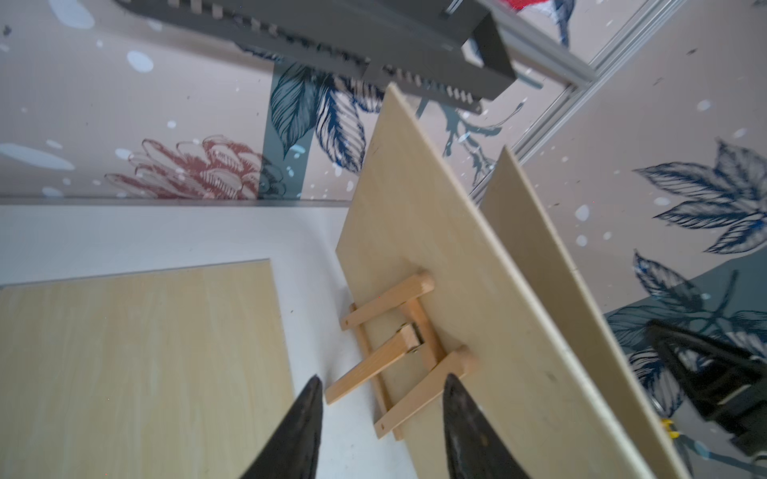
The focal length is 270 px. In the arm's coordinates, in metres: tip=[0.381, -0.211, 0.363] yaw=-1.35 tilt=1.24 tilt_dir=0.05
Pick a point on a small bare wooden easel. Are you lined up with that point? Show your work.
Small bare wooden easel: at (414, 336)
Where the gripper would land if lowered vertically: (259, 460)
Offset right in the picture ≈ 0.088 m
Offset up in the picture ≈ 0.074 m
Picture right, in the arm's axes = (cos(yaw), sin(yaw)) = (cos(-1.35), sin(-1.35)) = (0.219, -0.976)
Picture up, in the arm's axes = (-sin(yaw), cos(yaw)) = (0.976, 0.219)
Move = offset right × picture right + offset up × picture up = 0.088 × (0.219, -0.976) + 0.074 × (0.976, 0.219) = (0.091, -0.070) m
Target = tip + move = (0.381, -0.211) + (0.091, -0.070) = (0.472, -0.281) m
Length of the move = √(0.091² + (-0.070)²) = 0.115 m
Lined up (within 0.02 m)? 0.115 ≥ 0.02, so no
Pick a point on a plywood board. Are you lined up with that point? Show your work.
Plywood board: at (145, 373)
Where the gripper would land if lowered vertically: (259, 460)
Offset right in the picture ≈ -0.147 m
Offset up in the picture ≈ 0.072 m
Picture right, in the arm's axes = (cos(yaw), sin(yaw)) = (cos(-1.35), sin(-1.35)) = (0.219, -0.976)
Picture up, in the arm's axes = (-sin(yaw), cos(yaw)) = (0.976, 0.219)
Move = offset right × picture right + offset up × picture up = -0.147 × (0.219, -0.976) + 0.072 × (0.976, 0.219) = (0.038, 0.159) m
Target = tip + move = (0.381, -0.211) + (0.038, 0.159) = (0.419, -0.052) m
Length of the move = √(0.038² + 0.159²) = 0.163 m
Lined up (within 0.02 m)? 0.163 ≥ 0.02, so no
